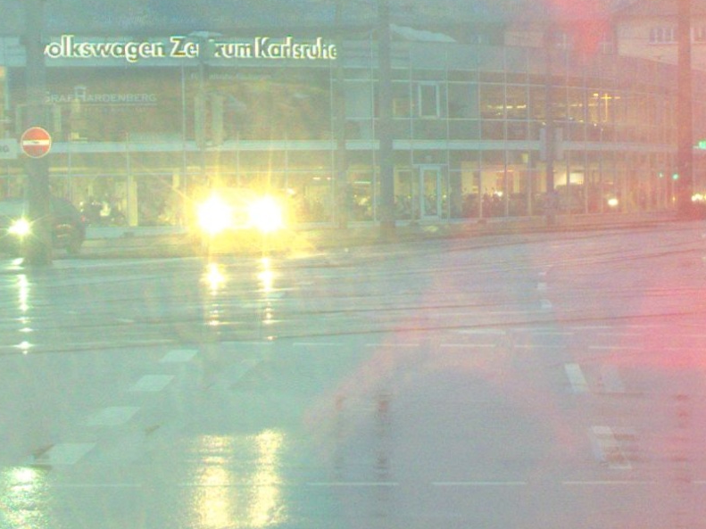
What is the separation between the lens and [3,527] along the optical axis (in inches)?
2373

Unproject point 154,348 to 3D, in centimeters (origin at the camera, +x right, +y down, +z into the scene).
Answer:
(-394, 165, 6062)

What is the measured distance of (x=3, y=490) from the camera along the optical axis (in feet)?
198

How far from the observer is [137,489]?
6044 cm

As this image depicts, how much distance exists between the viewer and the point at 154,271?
6067 centimetres

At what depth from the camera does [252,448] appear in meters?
60.7

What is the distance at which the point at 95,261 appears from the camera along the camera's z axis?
60.6 m

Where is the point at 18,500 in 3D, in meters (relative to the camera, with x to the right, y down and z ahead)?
(-6.61, 4.64, 60.33)

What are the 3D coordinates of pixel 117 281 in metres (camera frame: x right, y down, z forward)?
(-4.67, 0.33, 60.62)

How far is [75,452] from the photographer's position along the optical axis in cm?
6047

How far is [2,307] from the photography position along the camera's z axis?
198 feet

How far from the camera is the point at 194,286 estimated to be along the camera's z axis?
60.6 metres
